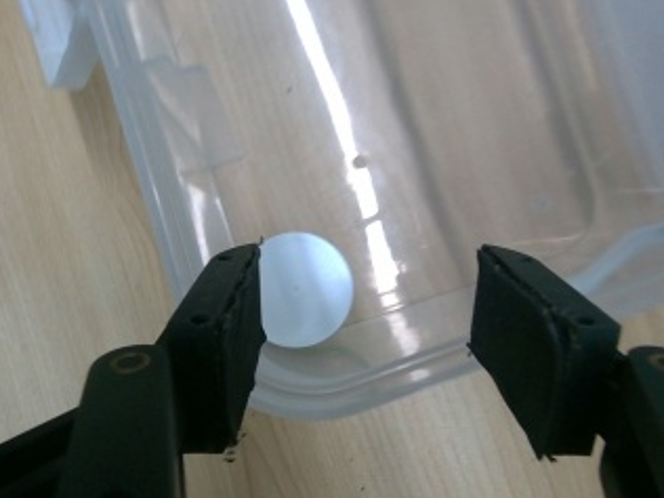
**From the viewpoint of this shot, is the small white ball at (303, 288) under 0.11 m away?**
Nope

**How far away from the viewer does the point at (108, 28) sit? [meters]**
~0.122 m

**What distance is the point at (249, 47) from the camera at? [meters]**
~0.218 m

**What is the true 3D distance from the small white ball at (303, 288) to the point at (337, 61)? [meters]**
~0.111 m

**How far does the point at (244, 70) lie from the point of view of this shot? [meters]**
~0.217 m

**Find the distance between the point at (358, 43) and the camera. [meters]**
~0.222 m

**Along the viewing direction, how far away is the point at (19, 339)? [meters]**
~0.203 m

